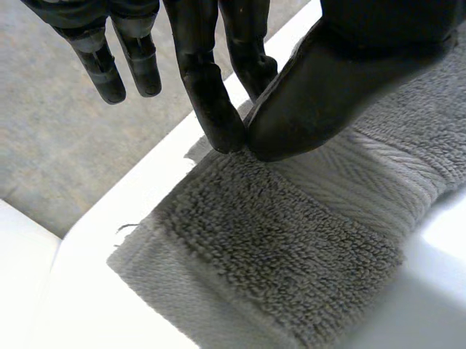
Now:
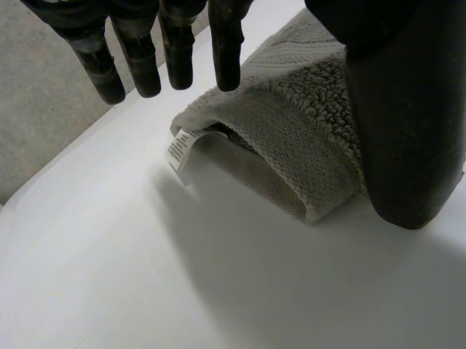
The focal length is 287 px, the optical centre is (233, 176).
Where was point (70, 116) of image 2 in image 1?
[118, 158]
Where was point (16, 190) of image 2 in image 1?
[72, 226]
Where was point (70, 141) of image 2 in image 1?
[117, 180]
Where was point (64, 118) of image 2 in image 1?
[112, 161]
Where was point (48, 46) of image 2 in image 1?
[101, 101]
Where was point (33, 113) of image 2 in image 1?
[87, 158]
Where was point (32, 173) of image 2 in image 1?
[85, 210]
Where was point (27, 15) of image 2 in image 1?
[85, 78]
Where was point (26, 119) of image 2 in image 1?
[82, 163]
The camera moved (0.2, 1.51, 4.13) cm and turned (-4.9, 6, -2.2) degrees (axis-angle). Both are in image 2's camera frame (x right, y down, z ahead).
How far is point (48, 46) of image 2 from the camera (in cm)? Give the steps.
Match in image 1: (101, 101)
Lens distortion: small
Without the rotation = (101, 101) rotated by (4.9, -6, 2.2) degrees = (62, 63)
Disparity in y = 63 − 46 = 17 px
Pixels from centre = 63 − 176 = -113 px
Depth = (focal length × move down − pixels from centre × move ahead) ÷ disparity = (287 × 1.51 − (-113) × 4.13) ÷ 17 = (433.37 − (-466.69)) ÷ 17 = 900.06 ÷ 17 = 52.9 cm
